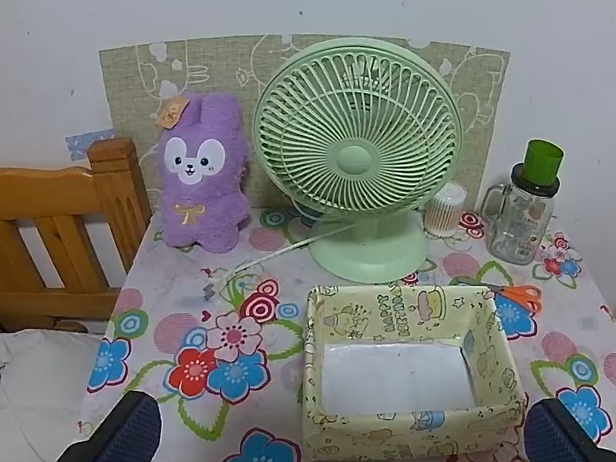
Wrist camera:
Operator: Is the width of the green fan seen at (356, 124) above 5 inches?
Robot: yes
